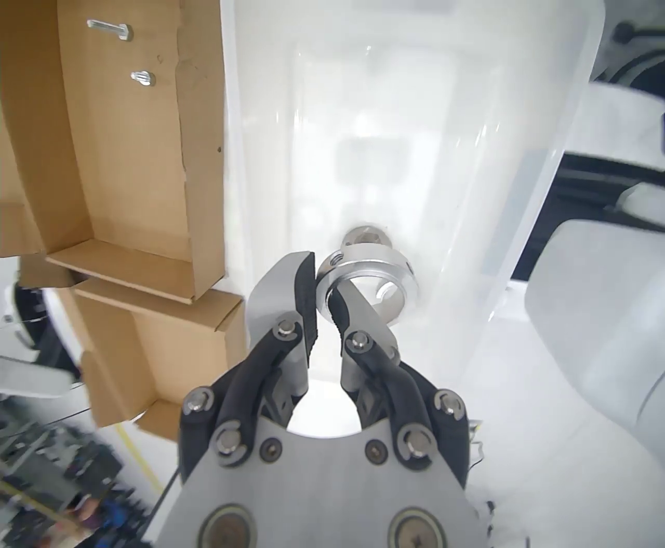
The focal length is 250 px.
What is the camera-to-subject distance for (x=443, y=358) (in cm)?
32.7

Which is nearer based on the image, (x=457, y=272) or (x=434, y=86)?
(x=434, y=86)

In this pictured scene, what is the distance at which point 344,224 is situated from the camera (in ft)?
0.88

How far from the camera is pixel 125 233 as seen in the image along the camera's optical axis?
1.059ft

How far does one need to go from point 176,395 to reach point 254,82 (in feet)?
1.78

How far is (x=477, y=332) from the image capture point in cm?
29.9

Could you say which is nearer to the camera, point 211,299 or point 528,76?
point 528,76

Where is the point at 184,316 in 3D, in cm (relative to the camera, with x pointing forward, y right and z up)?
(28.6, -16.3, -4.6)

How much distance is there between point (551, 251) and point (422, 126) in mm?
233

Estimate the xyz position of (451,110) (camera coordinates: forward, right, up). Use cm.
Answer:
(20.4, 10.9, 14.2)

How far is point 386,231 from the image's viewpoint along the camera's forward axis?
0.859 feet

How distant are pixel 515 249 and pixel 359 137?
7.59 inches

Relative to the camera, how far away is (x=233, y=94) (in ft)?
0.74

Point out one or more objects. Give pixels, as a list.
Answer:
- clear plastic tray [550, 155]
- flanged metal hub [363, 238]

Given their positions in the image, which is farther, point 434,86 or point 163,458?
point 163,458

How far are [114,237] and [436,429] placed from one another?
424 mm

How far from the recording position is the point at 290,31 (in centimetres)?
19.7

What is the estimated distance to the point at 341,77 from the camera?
0.21 m
